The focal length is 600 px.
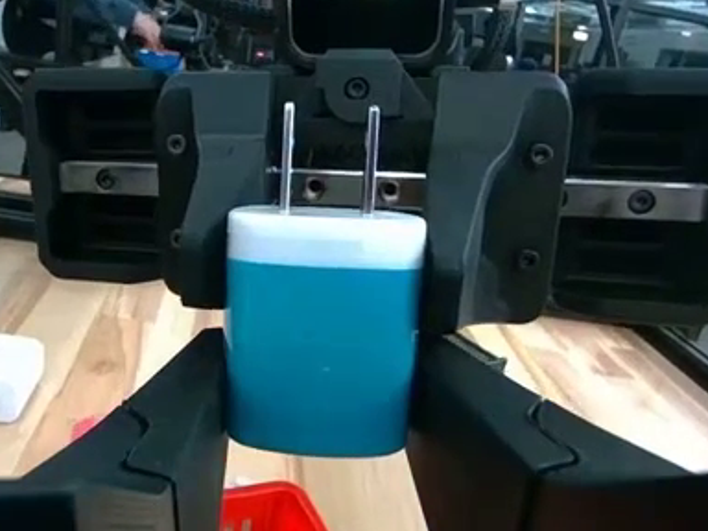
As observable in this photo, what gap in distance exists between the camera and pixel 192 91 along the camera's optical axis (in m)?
0.142

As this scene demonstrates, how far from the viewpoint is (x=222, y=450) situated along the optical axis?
0.295 ft

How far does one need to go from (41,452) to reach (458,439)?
277mm

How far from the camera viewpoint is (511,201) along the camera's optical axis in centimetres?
14.0

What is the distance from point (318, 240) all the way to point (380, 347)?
0.060 ft

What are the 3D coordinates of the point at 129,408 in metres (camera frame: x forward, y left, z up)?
(0.072, 0.028, -0.018)

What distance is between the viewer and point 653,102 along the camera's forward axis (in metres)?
0.149

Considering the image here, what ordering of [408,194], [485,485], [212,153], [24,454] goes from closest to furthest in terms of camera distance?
[485,485] → [212,153] → [408,194] → [24,454]

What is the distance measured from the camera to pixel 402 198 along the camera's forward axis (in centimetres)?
15.2

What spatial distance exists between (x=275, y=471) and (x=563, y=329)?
0.361 metres

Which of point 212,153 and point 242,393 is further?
point 212,153

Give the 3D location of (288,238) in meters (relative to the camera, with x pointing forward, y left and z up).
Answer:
(0.086, 0.010, 0.004)

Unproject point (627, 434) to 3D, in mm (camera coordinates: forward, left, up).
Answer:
(441, -185, -115)

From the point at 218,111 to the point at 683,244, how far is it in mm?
117

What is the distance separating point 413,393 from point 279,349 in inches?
0.84

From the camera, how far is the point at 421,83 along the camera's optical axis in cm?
15.4

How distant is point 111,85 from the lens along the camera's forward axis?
15.1 cm

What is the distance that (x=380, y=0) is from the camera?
16.2 cm

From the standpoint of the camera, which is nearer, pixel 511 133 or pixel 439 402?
pixel 439 402

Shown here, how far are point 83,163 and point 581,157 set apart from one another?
0.432ft

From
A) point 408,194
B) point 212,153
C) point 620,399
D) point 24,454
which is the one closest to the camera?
point 212,153

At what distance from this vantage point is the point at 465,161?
12.6cm
